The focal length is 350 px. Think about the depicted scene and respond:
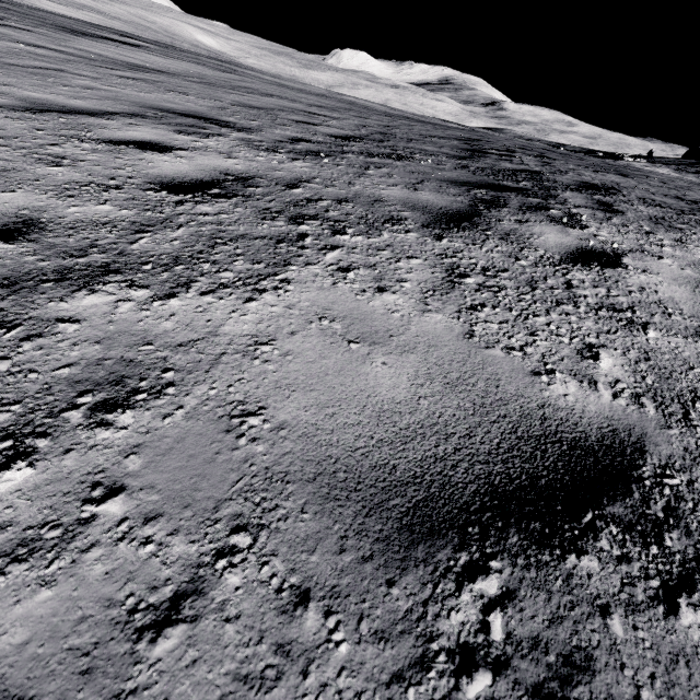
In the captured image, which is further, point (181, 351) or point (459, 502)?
point (181, 351)

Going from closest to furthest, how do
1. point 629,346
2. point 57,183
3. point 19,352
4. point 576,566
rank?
point 576,566 → point 19,352 → point 629,346 → point 57,183

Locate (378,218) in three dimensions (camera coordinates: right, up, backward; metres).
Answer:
(0.24, 1.07, -2.85)

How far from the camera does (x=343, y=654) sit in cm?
77

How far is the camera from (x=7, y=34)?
738 centimetres

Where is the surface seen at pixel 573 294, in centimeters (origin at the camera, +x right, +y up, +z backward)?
(147, 36, -229)

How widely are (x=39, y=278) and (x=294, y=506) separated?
1612mm

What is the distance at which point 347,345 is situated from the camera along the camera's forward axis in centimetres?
158

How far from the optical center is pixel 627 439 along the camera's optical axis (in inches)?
55.9

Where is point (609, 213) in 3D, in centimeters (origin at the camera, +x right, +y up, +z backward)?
(295, 155, -398)

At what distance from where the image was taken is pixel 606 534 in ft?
3.63

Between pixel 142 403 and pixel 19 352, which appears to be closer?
pixel 142 403

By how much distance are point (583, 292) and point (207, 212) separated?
2.64 metres

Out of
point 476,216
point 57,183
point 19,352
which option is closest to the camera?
point 19,352

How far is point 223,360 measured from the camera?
140 centimetres

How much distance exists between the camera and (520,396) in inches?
59.4

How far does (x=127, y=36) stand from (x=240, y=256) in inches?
783

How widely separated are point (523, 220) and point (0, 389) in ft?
12.4

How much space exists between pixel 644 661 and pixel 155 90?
823 centimetres

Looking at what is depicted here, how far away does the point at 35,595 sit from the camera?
0.76 metres

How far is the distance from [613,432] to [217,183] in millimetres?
3230

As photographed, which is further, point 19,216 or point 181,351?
point 19,216

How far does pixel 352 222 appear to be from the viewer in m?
2.70
